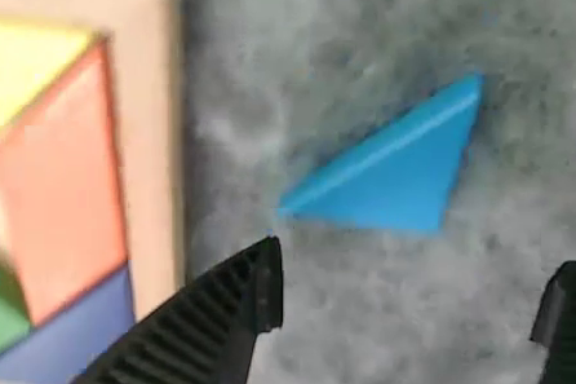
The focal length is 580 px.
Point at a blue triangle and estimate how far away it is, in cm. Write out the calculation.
Location: (398, 175)
Edges: (373, 134), (437, 229)
Size in the image = √((437 − 373)² + (229 − 134)²) = 115 px
True size ≈ 2.5 cm
Depth = focal length × true size / size in the image = 580 × 2.5 / 115 = 12.6 cm
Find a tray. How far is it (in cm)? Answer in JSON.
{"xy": [158, 91], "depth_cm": 10.8}
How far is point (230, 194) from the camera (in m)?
0.13
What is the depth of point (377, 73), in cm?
11.4
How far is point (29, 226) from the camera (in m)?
0.12
